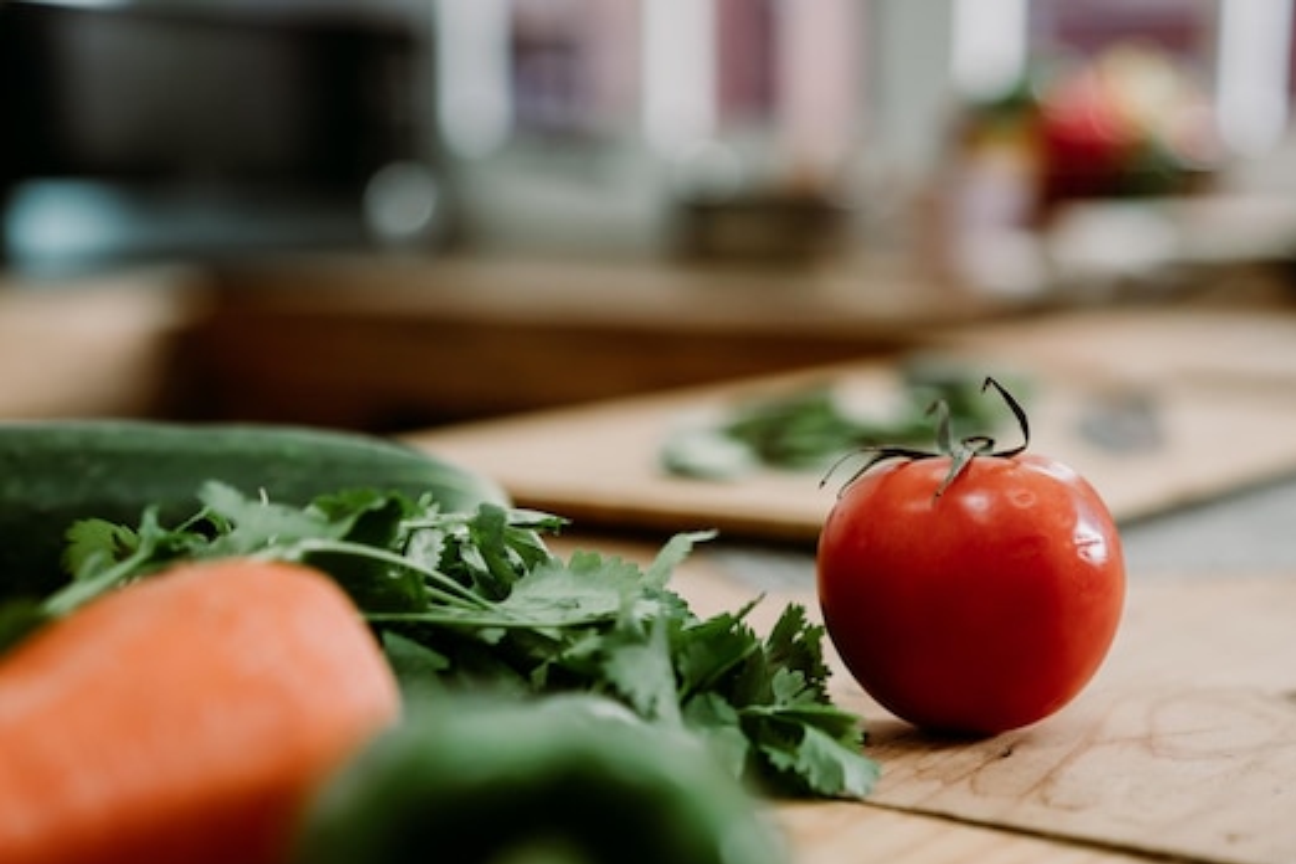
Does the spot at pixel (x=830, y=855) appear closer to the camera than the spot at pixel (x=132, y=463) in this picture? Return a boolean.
True
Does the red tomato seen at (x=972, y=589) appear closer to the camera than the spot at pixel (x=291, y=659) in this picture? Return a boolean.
False
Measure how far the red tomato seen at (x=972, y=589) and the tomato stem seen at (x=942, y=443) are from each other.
4.1 centimetres
